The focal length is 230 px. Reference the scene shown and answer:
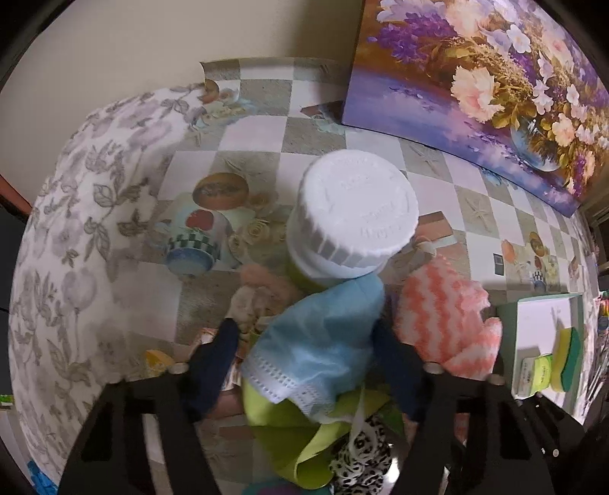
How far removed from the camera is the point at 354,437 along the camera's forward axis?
0.104 m

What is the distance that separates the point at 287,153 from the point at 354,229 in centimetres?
16.5

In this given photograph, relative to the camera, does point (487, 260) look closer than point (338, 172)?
No

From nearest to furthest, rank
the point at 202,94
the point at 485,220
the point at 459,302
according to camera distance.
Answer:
the point at 459,302 < the point at 485,220 < the point at 202,94

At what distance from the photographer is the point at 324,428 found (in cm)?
10.9

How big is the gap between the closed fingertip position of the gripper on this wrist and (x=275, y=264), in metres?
0.062

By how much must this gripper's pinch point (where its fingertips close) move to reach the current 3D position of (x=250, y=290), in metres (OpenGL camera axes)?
(-0.033, 0.016, -0.013)

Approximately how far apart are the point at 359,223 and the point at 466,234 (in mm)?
196

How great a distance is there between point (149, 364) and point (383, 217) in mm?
170

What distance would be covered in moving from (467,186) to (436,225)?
3.69 inches

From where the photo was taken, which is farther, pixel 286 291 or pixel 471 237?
pixel 471 237

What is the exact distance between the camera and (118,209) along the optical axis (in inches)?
7.16

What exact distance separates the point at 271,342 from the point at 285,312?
0.015 meters

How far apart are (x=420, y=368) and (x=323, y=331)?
45 mm

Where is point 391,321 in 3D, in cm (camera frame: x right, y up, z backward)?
(7.0, -4.8, -17.3)

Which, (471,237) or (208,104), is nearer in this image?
(471,237)

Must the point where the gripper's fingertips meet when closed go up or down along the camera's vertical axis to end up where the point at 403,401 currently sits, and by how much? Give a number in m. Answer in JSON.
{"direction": "down", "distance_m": 0.017}

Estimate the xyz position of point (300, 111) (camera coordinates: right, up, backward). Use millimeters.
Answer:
(-3, 177, -235)

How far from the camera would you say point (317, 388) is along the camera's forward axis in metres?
0.116

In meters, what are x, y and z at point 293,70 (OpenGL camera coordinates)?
(-0.012, 0.229, -0.210)

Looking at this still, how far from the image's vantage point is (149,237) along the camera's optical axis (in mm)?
177

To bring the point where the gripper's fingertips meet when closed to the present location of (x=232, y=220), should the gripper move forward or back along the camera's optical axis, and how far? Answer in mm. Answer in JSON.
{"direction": "forward", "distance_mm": 57}

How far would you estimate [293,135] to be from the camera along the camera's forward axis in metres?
0.221

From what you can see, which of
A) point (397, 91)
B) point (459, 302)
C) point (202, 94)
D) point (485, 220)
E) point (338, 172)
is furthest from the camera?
point (202, 94)

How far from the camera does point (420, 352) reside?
11.8cm

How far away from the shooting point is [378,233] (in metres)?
0.082

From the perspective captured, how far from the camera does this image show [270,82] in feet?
0.734
